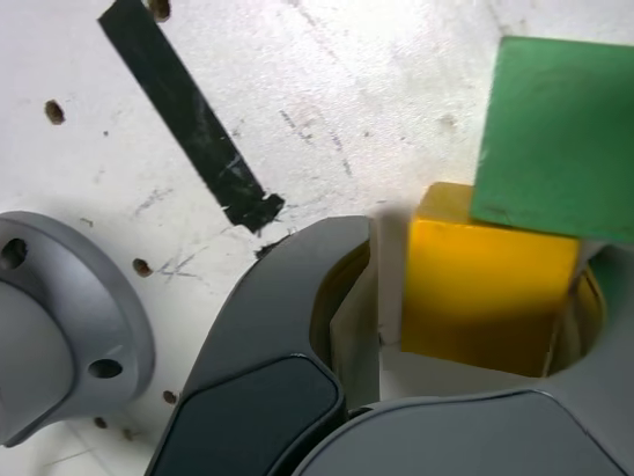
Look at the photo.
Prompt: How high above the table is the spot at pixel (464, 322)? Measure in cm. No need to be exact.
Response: It's 4 cm up.

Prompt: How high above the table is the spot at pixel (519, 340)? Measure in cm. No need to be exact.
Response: Its height is 4 cm.

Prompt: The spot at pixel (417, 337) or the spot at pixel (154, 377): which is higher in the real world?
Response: The spot at pixel (417, 337) is higher.

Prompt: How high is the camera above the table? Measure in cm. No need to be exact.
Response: The camera is at 14 cm.

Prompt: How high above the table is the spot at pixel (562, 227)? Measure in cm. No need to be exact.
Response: Its height is 4 cm.

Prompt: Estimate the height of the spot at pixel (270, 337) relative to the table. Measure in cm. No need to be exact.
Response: It's 8 cm up.

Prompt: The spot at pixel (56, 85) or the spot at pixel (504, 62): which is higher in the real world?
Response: It's the spot at pixel (504, 62).

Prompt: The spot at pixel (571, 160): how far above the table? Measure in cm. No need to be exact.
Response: Its height is 4 cm.

